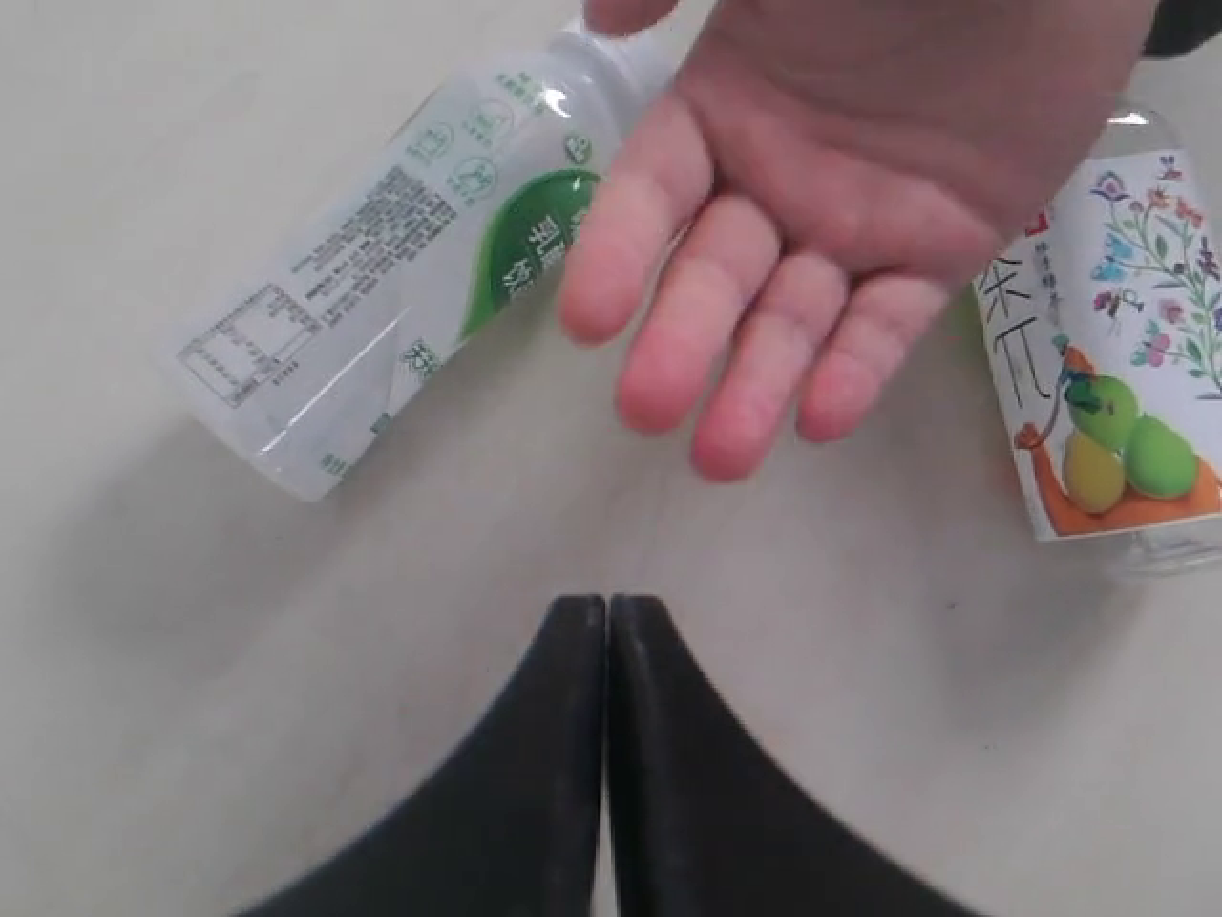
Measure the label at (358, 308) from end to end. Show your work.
Actual size ≈ 13.7 cm
Edge pixels: (226, 439), (573, 98)
Apparent size = √((573 - 226)² + (439 - 98)²) = 487 px
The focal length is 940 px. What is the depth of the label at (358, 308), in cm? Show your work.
Distance = focal length · actual size / apparent size = 940 · 13.7 / 487 = 26.4 cm
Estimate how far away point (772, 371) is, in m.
0.196
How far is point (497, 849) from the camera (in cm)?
6.6
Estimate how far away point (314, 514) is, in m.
0.305
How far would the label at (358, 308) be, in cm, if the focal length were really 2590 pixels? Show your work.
Distance = focal length · actual size / apparent size = 2590 · 13.7 / 487 = 72.9 cm
